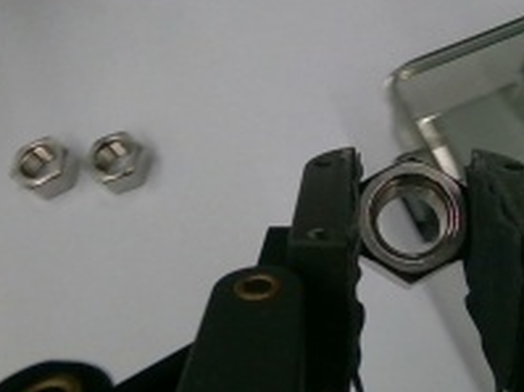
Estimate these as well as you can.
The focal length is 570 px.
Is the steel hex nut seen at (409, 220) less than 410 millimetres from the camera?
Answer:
yes
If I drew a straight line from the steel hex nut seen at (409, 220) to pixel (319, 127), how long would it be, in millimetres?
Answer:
55
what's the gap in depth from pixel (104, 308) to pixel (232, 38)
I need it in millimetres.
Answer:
36
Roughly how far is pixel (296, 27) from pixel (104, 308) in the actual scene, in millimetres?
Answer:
143
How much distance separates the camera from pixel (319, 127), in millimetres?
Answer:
236
